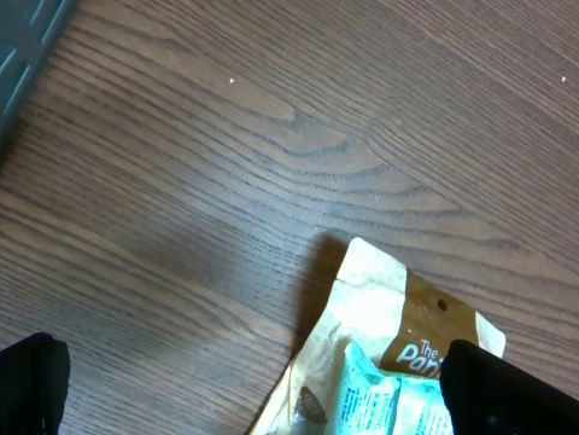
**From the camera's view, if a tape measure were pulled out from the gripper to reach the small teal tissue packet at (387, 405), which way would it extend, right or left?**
right

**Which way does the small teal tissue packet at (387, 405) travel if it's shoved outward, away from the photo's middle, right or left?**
right

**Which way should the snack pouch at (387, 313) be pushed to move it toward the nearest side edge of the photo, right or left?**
right

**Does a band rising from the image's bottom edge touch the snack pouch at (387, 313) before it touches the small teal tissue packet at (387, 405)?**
no

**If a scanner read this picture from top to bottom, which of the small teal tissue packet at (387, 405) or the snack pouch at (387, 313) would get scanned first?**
the snack pouch

